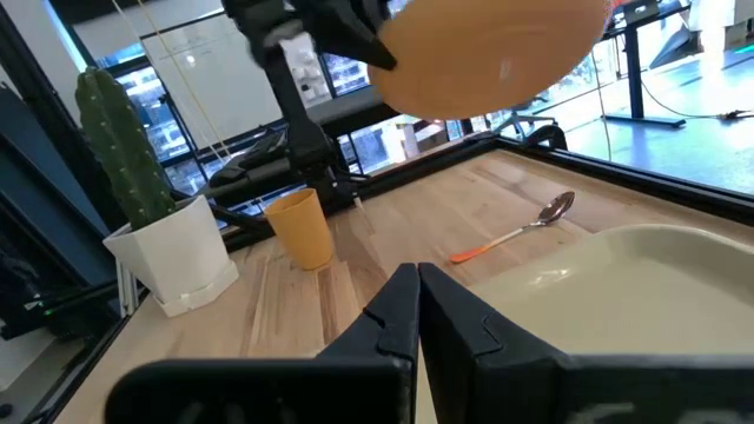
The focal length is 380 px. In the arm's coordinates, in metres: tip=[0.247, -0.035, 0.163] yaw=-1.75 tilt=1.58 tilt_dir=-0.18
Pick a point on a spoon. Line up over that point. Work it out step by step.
Spoon: pixel (514, 233)
Where the gripper would land: below the image
Error right in the image ≈ 0.101 m
Error up in the image ≈ 0.335 m
Image right, in the arm's axes = (cos(yaw), sin(yaw)) = (cos(-1.75), sin(-1.75)) = (-0.178, -0.984)
Image up, in the arm's axes = (-sin(yaw), cos(yaw)) = (0.984, -0.178)
Move = error right * image right + error up * image up = 0.101 * (-0.178, -0.984) + 0.335 * (0.984, -0.178) = (0.312, -0.159) m
Target = tip + move = (0.247, -0.035) + (0.312, -0.159) = (0.559, -0.194) m
Length of the move = sqrt(0.312^2 + (-0.159)^2) = 0.350 m
Lined up before moving (within 0.02 m)? 0.350 >= 0.02, so no
